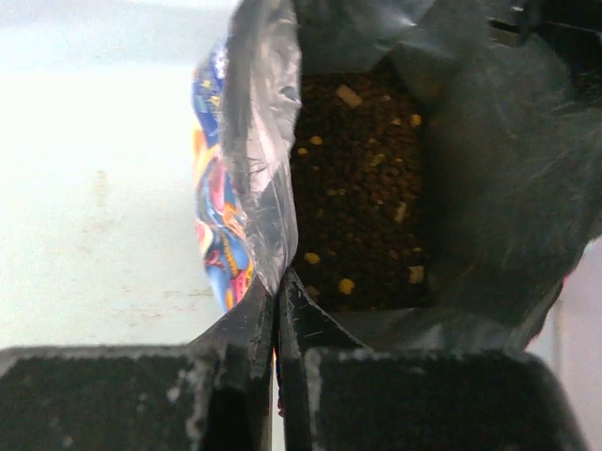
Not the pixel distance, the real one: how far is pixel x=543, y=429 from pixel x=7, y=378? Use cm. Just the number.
4.2
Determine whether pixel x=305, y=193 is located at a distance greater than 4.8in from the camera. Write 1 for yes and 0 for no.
1
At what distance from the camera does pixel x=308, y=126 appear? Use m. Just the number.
0.302
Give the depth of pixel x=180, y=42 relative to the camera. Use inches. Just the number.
15.6
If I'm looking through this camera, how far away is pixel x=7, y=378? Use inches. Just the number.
1.2
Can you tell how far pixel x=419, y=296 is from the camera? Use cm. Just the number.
32.3
